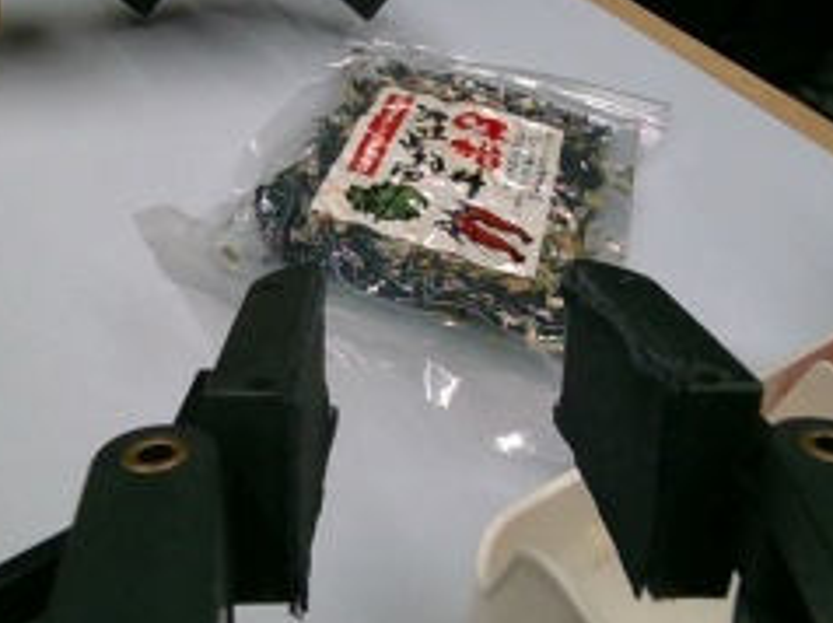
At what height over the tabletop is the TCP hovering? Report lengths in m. 0.147 m
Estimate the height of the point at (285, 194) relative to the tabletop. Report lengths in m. 0.019 m
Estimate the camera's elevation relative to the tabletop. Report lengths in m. 0.228 m
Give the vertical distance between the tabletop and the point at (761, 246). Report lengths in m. 0.000 m
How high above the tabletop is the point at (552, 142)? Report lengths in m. 0.015 m
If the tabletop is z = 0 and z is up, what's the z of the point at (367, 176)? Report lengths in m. 0.017 m
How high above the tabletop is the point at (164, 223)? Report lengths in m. 0.025 m
